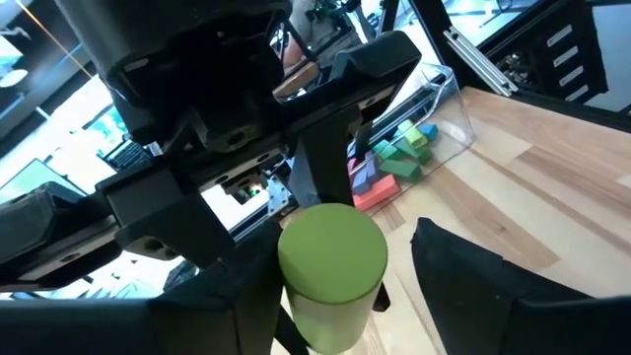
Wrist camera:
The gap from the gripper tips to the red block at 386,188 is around 15 in.
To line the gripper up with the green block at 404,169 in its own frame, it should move 5 in to the right and 4 in down.
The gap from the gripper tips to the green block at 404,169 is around 15 in.
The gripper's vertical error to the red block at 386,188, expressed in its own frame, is 5 in down.
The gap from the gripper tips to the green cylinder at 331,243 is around 1 in.
